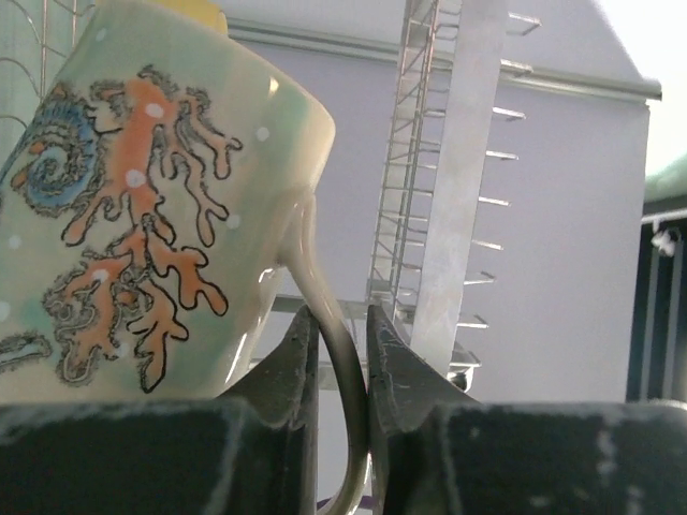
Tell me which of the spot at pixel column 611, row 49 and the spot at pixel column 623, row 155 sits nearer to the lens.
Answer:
spot at pixel column 611, row 49
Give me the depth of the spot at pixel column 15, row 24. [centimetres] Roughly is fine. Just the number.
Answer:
33
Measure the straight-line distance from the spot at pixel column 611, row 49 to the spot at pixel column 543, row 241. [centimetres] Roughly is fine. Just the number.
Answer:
36
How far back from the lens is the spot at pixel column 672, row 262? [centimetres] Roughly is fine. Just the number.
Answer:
225
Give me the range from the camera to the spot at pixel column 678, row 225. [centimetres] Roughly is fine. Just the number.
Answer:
223
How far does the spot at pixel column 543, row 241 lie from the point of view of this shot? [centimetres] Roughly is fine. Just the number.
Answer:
91
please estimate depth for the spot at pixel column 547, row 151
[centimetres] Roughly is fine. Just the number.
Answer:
91
